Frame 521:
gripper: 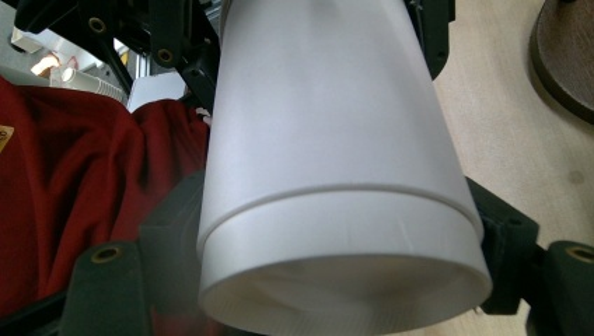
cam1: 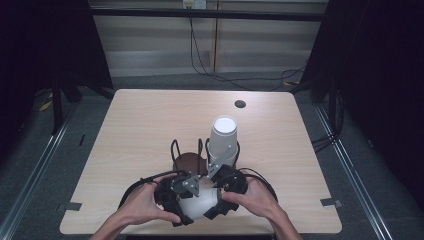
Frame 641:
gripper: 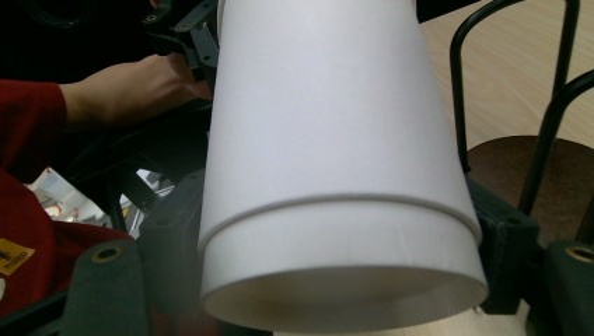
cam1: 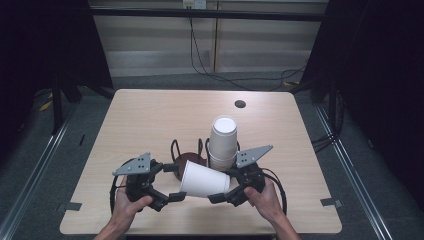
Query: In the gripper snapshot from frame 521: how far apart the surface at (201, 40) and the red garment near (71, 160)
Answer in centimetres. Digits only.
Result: 24.9
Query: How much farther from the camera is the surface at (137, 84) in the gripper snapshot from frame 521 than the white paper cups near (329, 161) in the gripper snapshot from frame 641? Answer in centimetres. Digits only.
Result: 112.8
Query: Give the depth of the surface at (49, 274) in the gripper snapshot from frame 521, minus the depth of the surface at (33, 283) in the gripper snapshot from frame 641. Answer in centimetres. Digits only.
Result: -4.8
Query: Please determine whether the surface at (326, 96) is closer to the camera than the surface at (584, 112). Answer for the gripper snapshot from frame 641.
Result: yes
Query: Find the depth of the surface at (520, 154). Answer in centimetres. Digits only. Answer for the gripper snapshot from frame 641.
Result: 23.5
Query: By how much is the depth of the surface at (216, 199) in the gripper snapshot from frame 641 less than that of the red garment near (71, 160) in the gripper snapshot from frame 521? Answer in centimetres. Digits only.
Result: 21.8
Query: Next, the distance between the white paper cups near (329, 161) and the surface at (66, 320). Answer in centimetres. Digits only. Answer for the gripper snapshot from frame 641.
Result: 5.1
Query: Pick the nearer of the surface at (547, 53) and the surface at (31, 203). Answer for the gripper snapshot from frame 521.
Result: surface at (547, 53)
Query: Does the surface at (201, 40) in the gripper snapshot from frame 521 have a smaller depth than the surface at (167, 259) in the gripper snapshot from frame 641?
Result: no
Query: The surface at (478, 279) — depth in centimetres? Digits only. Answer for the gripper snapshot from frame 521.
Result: 5.9
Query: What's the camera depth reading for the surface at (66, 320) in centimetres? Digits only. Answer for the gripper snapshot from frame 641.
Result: 4.9
